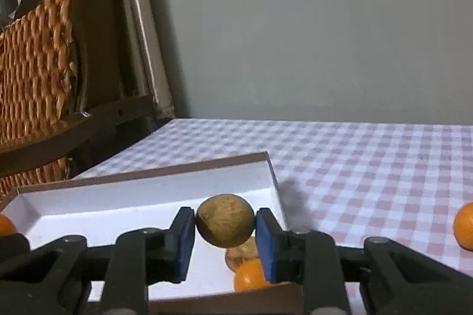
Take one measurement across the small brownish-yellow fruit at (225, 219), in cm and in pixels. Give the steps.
True span ≈ 2.2 cm
Edges: (225, 194), (225, 247)
Span in pixels = 247 - 194 = 53 px
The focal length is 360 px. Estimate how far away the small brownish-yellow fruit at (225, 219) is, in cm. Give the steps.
Depth = focal length × true span / span in pixels = 360 × 2.2 / 53 = 14.9 cm
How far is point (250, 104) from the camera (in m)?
0.71
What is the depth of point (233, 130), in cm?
62.9
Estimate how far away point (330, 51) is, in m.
0.58
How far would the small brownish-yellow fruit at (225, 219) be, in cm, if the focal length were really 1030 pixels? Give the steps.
Depth = focal length × true span / span in pixels = 1030 × 2.2 / 53 = 42.8 cm
